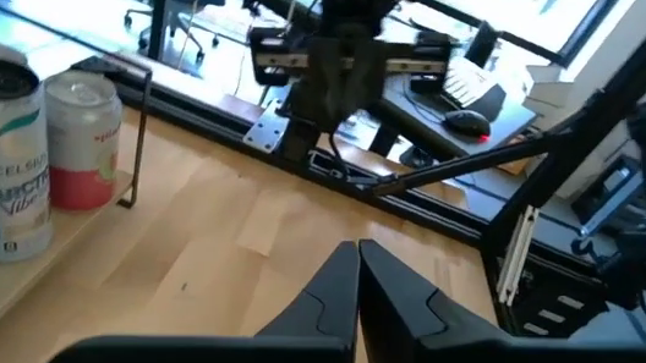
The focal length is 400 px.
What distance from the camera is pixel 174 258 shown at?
435 millimetres

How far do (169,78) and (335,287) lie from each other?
727 mm

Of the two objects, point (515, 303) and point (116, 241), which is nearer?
point (116, 241)

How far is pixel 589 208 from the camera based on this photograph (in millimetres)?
2905

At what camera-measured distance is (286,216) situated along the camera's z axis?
0.558 m

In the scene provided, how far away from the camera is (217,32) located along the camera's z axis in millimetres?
2795

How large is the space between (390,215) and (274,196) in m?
0.198

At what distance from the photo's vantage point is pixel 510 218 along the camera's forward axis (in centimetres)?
62.9

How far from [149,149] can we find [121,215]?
140 millimetres

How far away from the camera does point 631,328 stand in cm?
216.8

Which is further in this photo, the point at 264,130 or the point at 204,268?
the point at 264,130

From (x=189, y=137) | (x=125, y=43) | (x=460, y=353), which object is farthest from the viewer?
(x=125, y=43)

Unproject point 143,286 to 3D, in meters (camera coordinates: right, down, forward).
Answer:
(-0.182, 0.107, 0.395)

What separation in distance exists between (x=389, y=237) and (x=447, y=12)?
268.1cm

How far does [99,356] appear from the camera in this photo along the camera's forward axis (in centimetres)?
3.4

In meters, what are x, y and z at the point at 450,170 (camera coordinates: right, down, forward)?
(0.193, -0.016, 0.602)

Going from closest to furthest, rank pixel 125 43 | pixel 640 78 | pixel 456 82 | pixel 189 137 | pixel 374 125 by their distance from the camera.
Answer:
pixel 640 78 < pixel 189 137 < pixel 374 125 < pixel 456 82 < pixel 125 43

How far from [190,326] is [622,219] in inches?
118.85

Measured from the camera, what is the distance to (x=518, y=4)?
2.951 m

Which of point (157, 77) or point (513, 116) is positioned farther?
point (513, 116)

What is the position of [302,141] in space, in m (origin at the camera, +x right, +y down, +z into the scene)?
(-0.032, -0.064, 0.630)

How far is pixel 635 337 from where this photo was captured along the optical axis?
6.917 feet

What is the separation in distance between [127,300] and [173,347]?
399 mm
